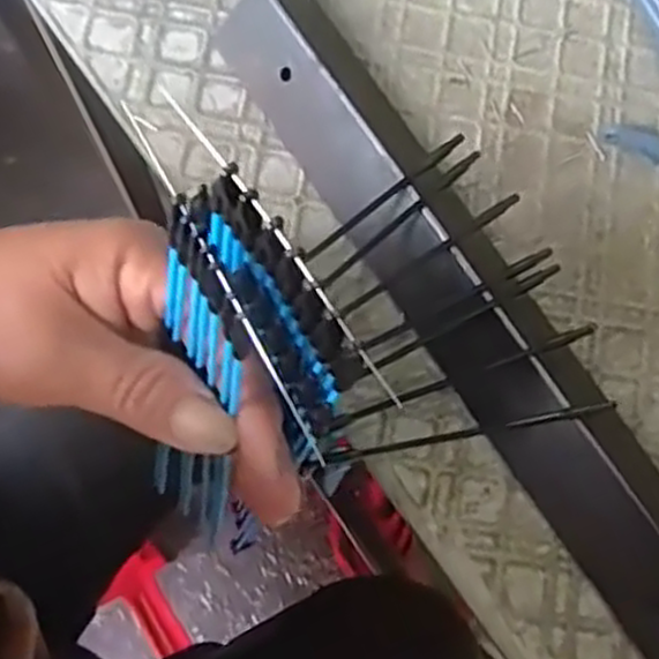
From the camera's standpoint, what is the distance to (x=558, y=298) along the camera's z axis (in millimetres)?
345

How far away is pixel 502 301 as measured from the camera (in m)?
0.316

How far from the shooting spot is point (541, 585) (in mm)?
312

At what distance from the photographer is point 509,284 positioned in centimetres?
31.7

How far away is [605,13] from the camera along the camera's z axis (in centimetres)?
38.3

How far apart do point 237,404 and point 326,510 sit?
83.6 cm

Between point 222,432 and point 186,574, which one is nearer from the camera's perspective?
point 222,432

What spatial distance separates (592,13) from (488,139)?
81mm

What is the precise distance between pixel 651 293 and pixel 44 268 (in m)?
0.239

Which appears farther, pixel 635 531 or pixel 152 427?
pixel 635 531

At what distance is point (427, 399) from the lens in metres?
0.332

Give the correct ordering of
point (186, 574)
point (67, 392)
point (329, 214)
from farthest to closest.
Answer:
point (186, 574) > point (329, 214) > point (67, 392)

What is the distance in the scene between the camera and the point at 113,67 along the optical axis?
1.216 feet

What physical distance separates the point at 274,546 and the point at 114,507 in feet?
1.700

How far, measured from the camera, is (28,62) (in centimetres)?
118.5

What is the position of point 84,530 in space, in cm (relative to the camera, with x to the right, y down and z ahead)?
(-15.7, 13.0, 54.3)

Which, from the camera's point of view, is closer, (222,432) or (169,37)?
(222,432)

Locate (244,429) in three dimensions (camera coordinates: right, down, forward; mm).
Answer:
(-24, 28, 237)

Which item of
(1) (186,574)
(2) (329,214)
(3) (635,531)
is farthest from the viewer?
(1) (186,574)

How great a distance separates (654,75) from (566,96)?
4.3 cm

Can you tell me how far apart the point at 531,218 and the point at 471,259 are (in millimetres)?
49

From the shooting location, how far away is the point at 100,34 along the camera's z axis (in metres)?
0.374

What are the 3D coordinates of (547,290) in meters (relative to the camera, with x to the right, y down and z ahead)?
(0.091, -0.016, 0.346)
